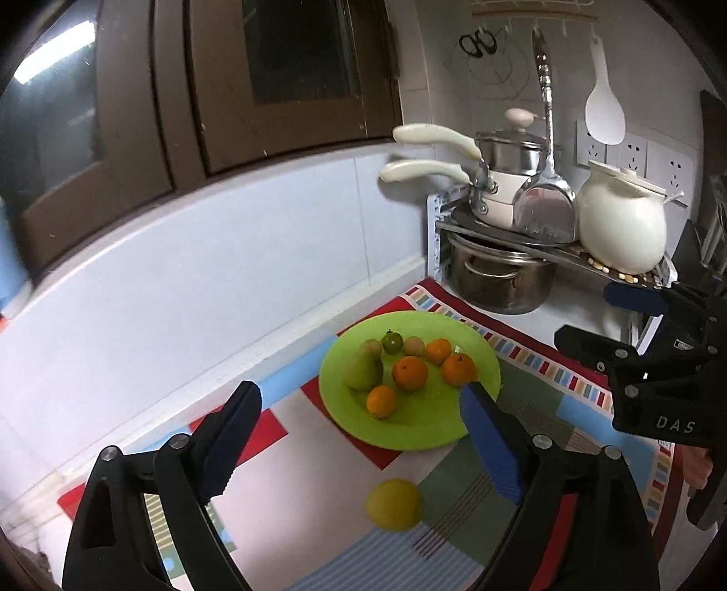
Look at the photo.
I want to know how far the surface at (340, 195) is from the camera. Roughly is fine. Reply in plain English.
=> Along the camera's viewing axis, the surface at (340, 195) is 34 cm out.
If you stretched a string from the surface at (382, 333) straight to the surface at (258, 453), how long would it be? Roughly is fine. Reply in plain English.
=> The distance of the surface at (382, 333) from the surface at (258, 453) is about 23 cm.
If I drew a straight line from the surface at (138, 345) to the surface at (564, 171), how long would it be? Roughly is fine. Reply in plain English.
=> distance from the surface at (138, 345) to the surface at (564, 171) is roughly 71 cm
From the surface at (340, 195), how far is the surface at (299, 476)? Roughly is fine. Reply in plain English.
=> Taking depth into account, the surface at (340, 195) and the surface at (299, 476) are 33 cm apart.
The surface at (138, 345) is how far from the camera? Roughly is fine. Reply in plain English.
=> Relative to the camera, the surface at (138, 345) sits at a depth of 23 cm.
